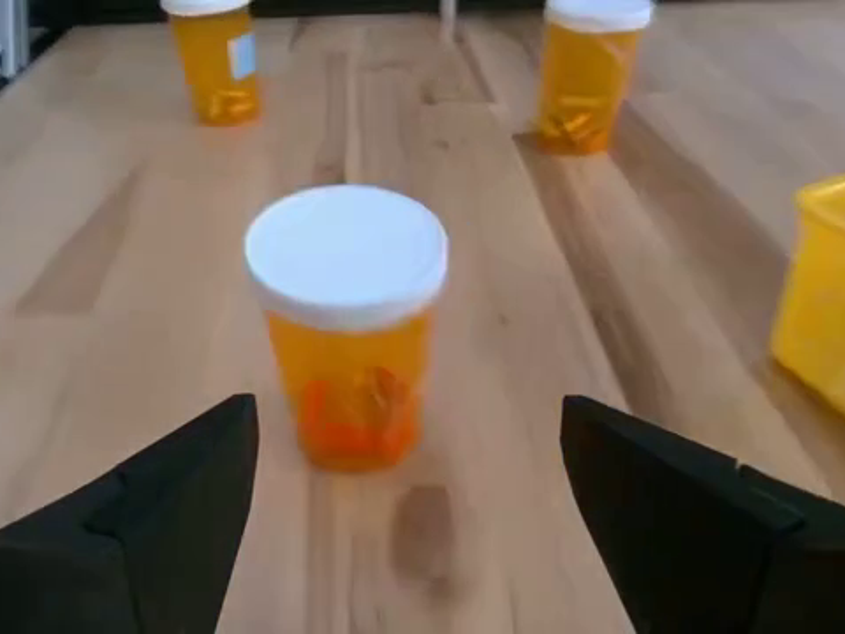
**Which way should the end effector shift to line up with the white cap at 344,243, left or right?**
It's left for the white cap at 344,243.

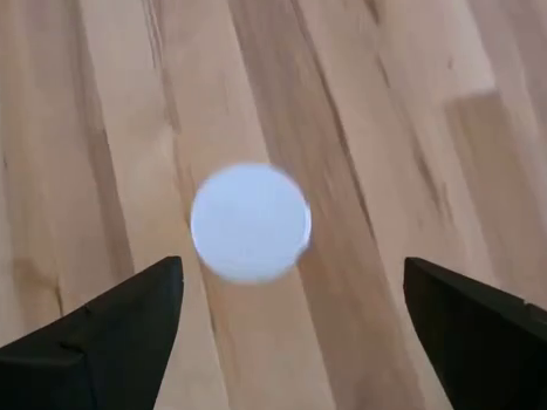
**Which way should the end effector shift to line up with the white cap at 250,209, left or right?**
It's left for the white cap at 250,209.

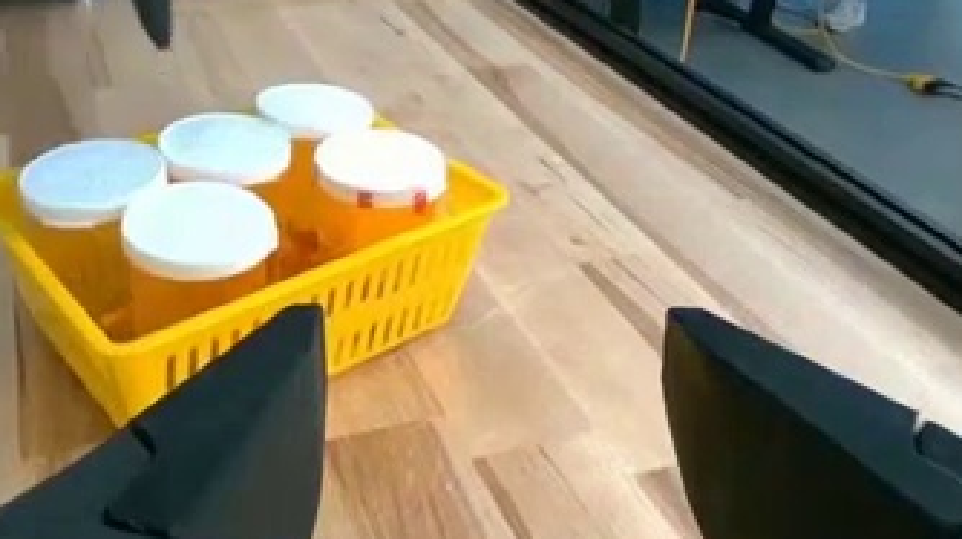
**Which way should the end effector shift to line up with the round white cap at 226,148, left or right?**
It's left for the round white cap at 226,148.

